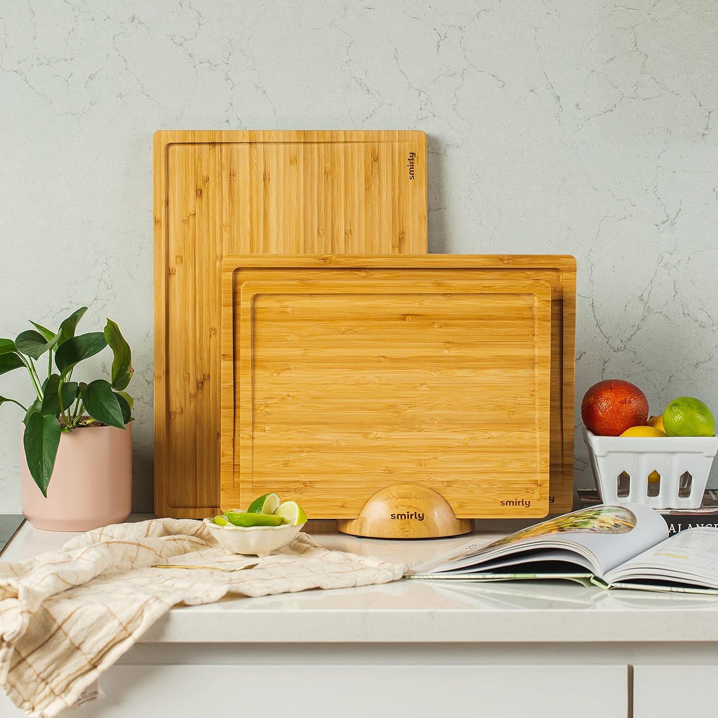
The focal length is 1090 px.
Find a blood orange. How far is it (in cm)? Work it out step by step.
Position in the image: (614, 407)
Edges: (581, 413), (647, 402)
Size in pixels = sqrt((647 - 581)^2 + (413 - 402)^2) = 67 px
Physical size: about 7.7 cm
Depth = focal length * physical size / size in pixels = 1090 * 7.7 / 67 = 125.3 cm
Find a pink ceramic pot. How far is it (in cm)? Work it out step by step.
Position in the image: (82, 481)
Edges: (30, 522), (130, 441)
Size in pixels = sqrt((130 - 30)^2 + (522 - 441)^2) = 129 px
Physical size: about 14.7 cm
Depth = focal length * physical size / size in pixels = 1090 * 14.7 / 129 = 124.2 cm
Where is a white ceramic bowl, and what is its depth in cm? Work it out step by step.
Position in the image: (252, 538)
Edges: (212, 534), (293, 538)
Size in pixels = sqrt((293 - 212)^2 + (538 - 534)^2) = 81 px
Physical size: about 8.2 cm
Depth = focal length * physical size / size in pixels = 1090 * 8.2 / 81 = 110.3 cm
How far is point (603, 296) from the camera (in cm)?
139.4
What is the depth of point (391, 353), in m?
1.215
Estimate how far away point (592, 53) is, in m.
1.387
